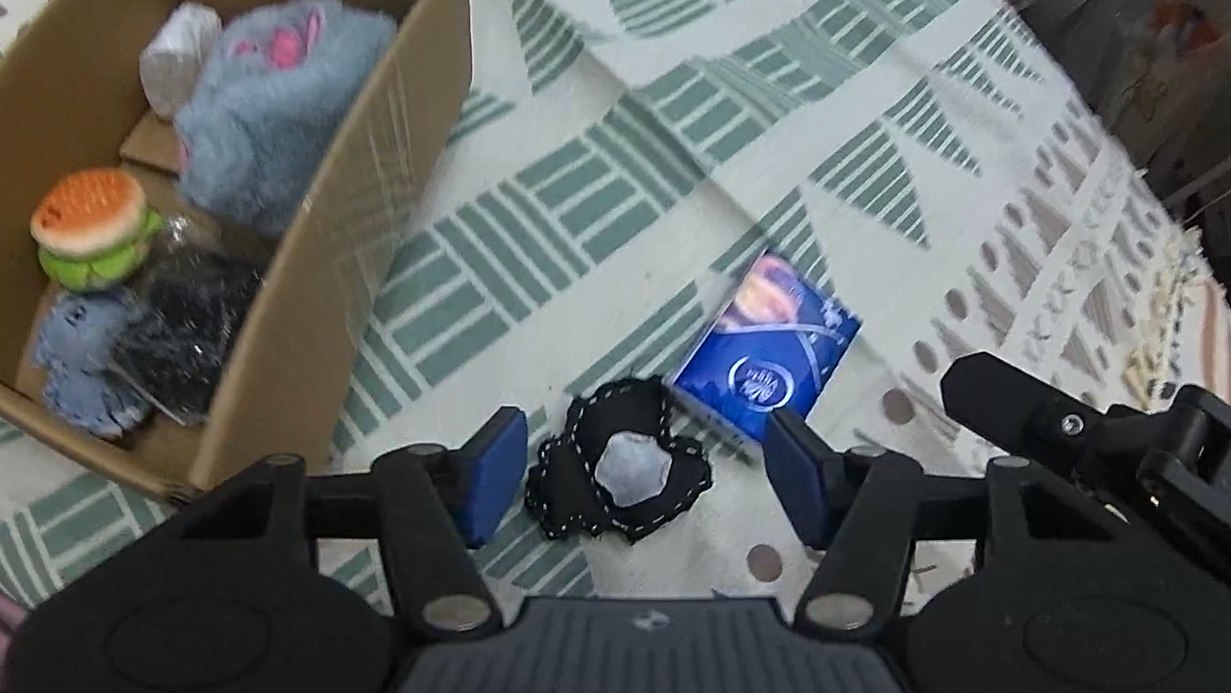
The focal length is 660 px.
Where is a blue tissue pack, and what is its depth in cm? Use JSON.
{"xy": [766, 352], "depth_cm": 24.2}
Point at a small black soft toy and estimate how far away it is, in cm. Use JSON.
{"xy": [621, 484], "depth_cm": 21.5}
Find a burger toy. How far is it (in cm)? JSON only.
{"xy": [93, 229], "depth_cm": 16.6}
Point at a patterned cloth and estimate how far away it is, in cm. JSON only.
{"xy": [744, 48], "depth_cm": 35.6}
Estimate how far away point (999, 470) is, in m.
0.088
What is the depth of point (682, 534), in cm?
22.8
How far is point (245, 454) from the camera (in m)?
0.122
